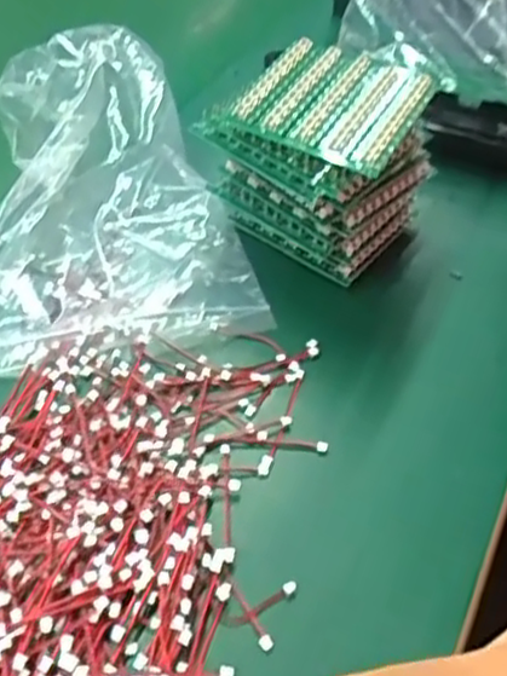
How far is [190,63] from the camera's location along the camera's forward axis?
139.6 centimetres

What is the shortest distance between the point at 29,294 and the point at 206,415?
120 millimetres

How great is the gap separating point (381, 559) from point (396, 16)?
416mm

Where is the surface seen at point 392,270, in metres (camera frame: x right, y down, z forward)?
(0.084, -0.041, 0.463)

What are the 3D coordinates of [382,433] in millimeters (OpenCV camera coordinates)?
(64, 47, 389)

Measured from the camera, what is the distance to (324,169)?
382mm

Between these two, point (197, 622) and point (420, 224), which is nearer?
point (197, 622)

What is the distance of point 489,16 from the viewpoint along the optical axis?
1.846 feet

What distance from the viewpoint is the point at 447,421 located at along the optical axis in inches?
15.68

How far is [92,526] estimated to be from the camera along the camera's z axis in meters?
0.337

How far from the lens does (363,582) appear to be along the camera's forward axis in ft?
1.129

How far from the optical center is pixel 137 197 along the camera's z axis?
0.480m

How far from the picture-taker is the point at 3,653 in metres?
0.308

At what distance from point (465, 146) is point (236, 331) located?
0.733 feet

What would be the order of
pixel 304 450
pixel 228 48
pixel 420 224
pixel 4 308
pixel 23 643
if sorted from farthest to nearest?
pixel 228 48 → pixel 420 224 → pixel 4 308 → pixel 304 450 → pixel 23 643

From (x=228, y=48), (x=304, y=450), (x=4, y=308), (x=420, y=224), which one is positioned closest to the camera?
(x=304, y=450)

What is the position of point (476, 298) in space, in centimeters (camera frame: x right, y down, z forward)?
(13.0, -2.3, 44.7)

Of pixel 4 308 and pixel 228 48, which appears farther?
pixel 228 48

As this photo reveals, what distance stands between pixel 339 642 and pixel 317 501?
0.061m

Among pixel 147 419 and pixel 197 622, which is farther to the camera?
pixel 147 419

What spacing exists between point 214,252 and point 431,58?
25.4 cm

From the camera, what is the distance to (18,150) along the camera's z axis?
463 millimetres

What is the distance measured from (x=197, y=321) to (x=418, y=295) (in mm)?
129
